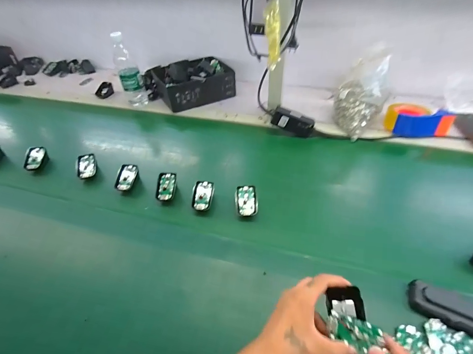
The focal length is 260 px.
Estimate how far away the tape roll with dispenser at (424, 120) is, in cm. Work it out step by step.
Opposite edges: (384, 116), (453, 123)
Real size ≈ 19.0 cm
Size in pixels = √((453 - 384)² + (123 - 116)²) = 69 px
Depth = focal length · real size / size in pixels = 260 · 19.0 / 69 = 71.6 cm
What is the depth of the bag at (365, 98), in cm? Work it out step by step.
Opposite edges: (391, 53), (338, 127)
Real size ≈ 24.5 cm
Size in pixels = √((391 - 338)² + (127 - 53)²) = 91 px
Depth = focal length · real size / size in pixels = 260 · 24.5 / 91 = 70.0 cm
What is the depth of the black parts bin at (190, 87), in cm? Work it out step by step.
Opposite edges: (157, 92), (234, 72)
Real size ≈ 28.2 cm
Size in pixels = √((234 - 157)² + (92 - 72)²) = 80 px
Depth = focal length · real size / size in pixels = 260 · 28.2 / 80 = 91.7 cm
